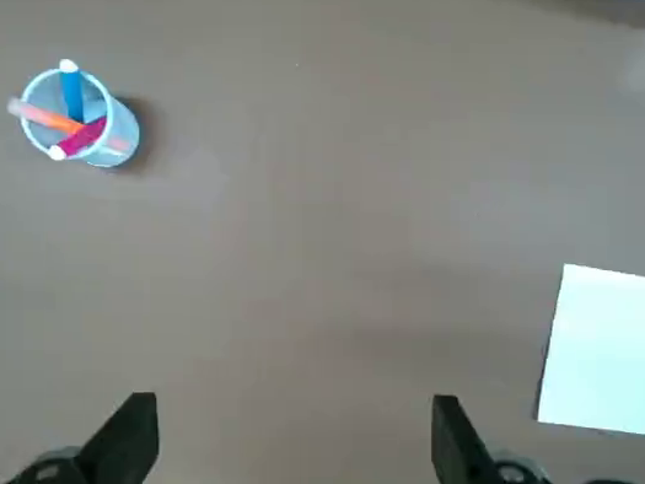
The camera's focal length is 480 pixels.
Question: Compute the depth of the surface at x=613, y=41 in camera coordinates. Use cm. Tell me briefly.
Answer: The camera is 60.6cm from the surface at x=613, y=41.

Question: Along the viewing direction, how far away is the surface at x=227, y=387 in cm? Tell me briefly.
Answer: Depth: 59.8cm.

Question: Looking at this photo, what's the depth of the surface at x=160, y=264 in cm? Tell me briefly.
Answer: Its depth is about 58.5cm.

